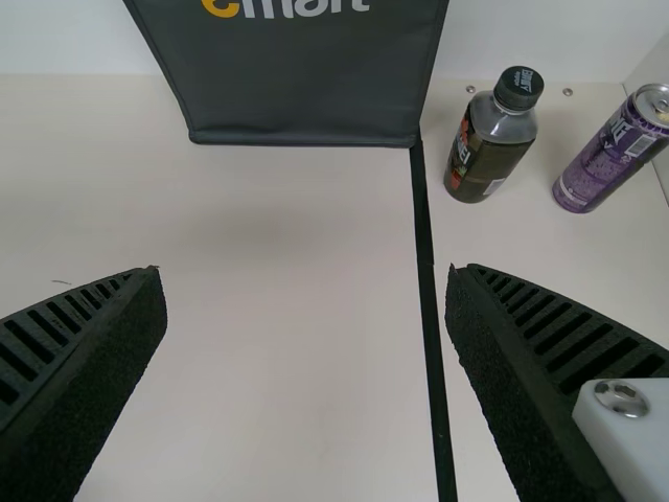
(1) Depth reading at the spot at pixel [258, 420]?
Solution: about 40.0 centimeters
(2) What's the depth to the spot at pixel [389, 73]?
Solution: about 44.6 centimeters
(3) Distance from camera: which is greater, the spot at pixel [101, 191] or the spot at pixel [378, 393]?
Solution: the spot at pixel [101, 191]
